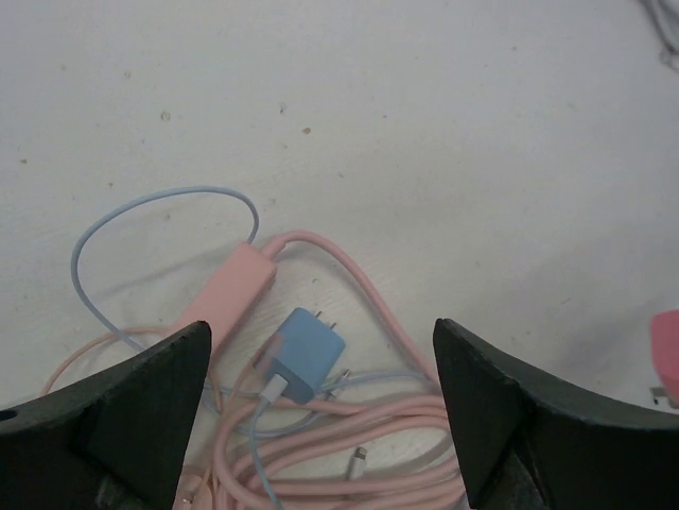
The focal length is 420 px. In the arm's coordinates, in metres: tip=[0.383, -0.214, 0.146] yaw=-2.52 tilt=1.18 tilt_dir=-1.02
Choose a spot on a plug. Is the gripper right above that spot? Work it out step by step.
Plug: at (305, 350)
Going straight down, the gripper lands at: (298, 355)
Error right in the image ≈ 0.004 m
Error up in the image ≈ 0.003 m
Image right, in the arm's axes = (cos(yaw), sin(yaw)) = (cos(-2.52), sin(-2.52)) = (-0.813, -0.582)
Image up, in the arm's axes = (-sin(yaw), cos(yaw)) = (0.582, -0.813)
Move = error right × image right + error up × image up = 0.004 × (-0.813, -0.582) + 0.003 × (0.582, -0.813) = (-0.002, -0.005) m
New position = tip + move = (0.383, -0.214) + (-0.002, -0.005) = (0.381, -0.219) m
Distance to move = √((-0.002)² + (-0.005)²) = 0.005 m
Lined up (within 0.02 m)? 0.005 < 0.02, so yes
